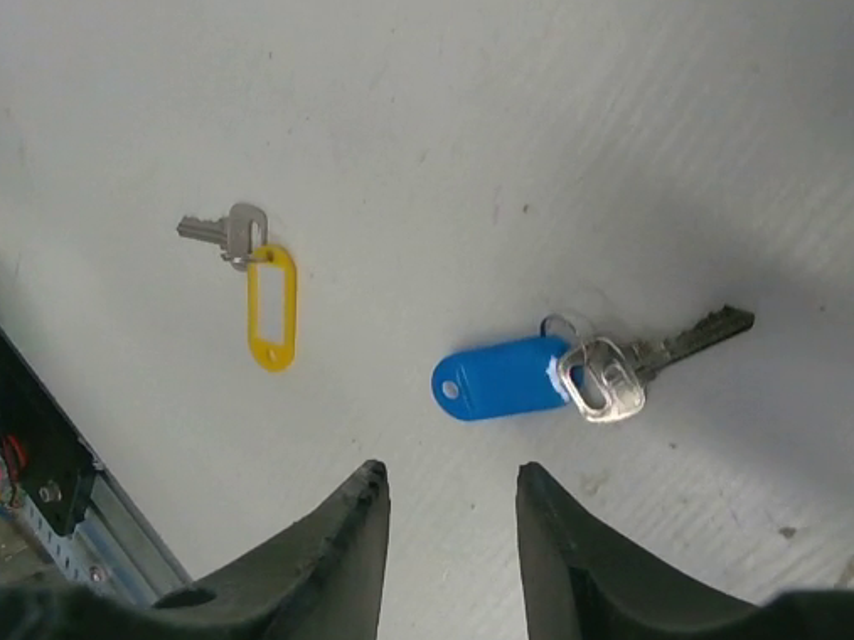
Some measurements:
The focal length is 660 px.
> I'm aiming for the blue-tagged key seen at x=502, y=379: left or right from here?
right
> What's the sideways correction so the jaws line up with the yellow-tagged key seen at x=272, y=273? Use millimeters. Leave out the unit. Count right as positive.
-69
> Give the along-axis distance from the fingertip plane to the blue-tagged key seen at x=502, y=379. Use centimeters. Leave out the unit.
4.7
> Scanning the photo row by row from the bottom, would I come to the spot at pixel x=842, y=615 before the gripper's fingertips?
yes
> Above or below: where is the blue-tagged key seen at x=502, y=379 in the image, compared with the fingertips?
above
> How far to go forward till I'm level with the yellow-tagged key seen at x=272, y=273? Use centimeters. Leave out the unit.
11.0
